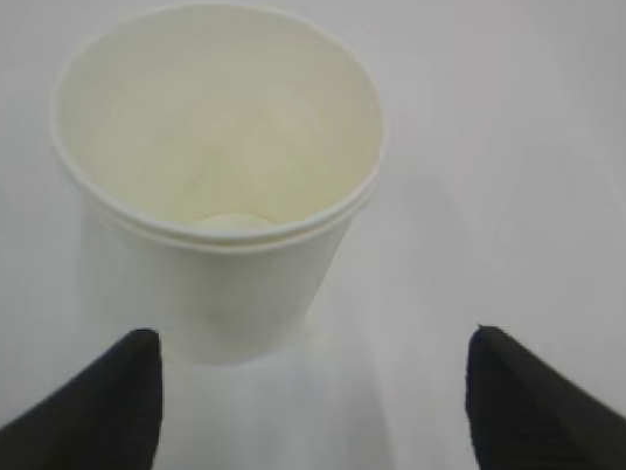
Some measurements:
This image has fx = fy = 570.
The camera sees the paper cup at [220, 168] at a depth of 7 in.
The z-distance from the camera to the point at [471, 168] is 9 in.
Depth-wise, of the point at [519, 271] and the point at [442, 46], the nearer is the point at [519, 271].
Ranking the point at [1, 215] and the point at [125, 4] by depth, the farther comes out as the point at [125, 4].
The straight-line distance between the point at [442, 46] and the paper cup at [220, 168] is 6 in.
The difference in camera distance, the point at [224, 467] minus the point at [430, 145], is -3 in.
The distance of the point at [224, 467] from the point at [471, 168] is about 6 in.
